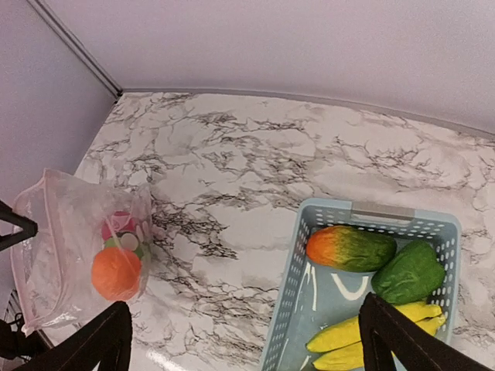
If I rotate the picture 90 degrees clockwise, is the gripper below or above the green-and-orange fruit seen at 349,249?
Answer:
above
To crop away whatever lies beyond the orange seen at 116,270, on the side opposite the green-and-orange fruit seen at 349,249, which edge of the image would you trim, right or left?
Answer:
left
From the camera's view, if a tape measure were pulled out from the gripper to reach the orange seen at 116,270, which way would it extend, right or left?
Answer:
left
